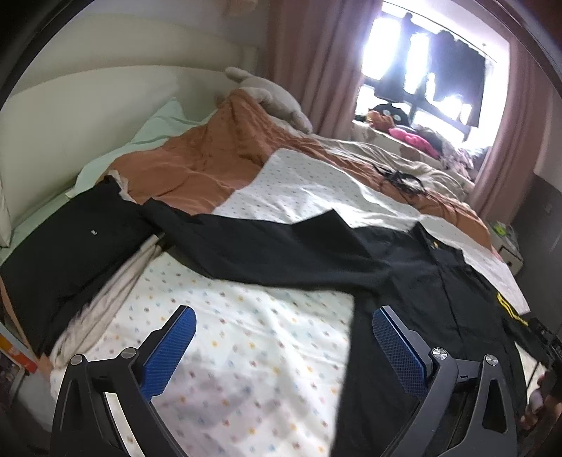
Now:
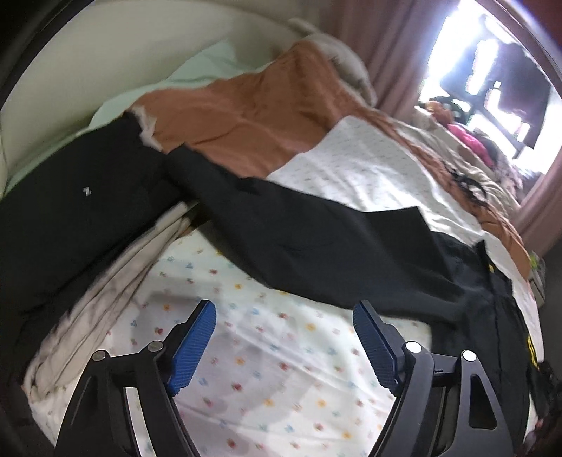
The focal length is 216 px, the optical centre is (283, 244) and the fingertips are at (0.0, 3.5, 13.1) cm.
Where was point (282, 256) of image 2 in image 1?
[221, 260]
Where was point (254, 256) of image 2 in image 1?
[203, 263]
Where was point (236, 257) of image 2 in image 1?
[192, 265]
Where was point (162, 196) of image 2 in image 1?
[141, 229]
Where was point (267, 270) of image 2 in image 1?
[211, 269]
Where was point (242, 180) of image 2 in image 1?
[192, 217]
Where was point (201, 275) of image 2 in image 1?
[171, 277]
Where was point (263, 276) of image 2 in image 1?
[208, 272]
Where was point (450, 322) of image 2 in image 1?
[368, 288]
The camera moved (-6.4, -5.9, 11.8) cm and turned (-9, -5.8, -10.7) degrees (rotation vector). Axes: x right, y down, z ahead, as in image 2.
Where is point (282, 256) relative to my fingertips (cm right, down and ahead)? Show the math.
Same point in image 1: (221, 260)
Lens distortion: small
Corrected for the turn = (221, 260) rotated by (9, 5.8, 10.7) degrees = (245, 217)
Shift in y = 217 - 256 = -39 px
Pixels from centre = 217 - 244 = -27 px
Depth = (focal length · move down - pixels from centre · move ahead) / shift = (216 · (-5.9) - (-27) · 11.8) / (-39) = (-1274.4 - (-318.6)) / (-39) = -955.8 / (-39) = 24.5 cm
Right of the camera = (x - centre x) · depth / focal length = (282 - 283) · 24.5 / 216 = -0.1 cm
Down from the camera = (y - centre y) · depth / focal length = (256 - 244) · 24.5 / 216 = 1.4 cm
From the fingertips = (right, down, depth) - fingertips = (-0.1, 1.4, 24.5) - (0.0, 3.5, 13.1) = (-0.1, -2.1, 11.4) cm
Between the fingers? no
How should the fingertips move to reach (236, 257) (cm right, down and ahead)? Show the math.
Same point in image 1: (192, 265)
Lens distortion: small
Corrected for the turn = (192, 265) rotated by (9, 5.8, 10.7) degrees = (217, 216)
Shift in y = 216 - 257 = -41 px
Pixels from centre = 216 - 244 = -28 px
Depth = (focal length · move down - pixels from centre · move ahead) / shift = (216 · (-5.9) - (-28) · 11.8) / (-41) = (-1274.4 - (-330.4)) / (-41) = -944 / (-41) = 23.0 cm
Right of the camera = (x - centre x) · depth / focal length = (236 - 283) · 23.0 / 216 = -5.0 cm
Down from the camera = (y - centre y) · depth / focal length = (257 - 244) · 23.0 / 216 = 1.4 cm
From the fingertips = (right, down, depth) - fingertips = (-5.0, 1.4, 23.0) - (0.0, 3.5, 13.1) = (-5.0, -2.1, 9.9) cm
Between the fingers? no
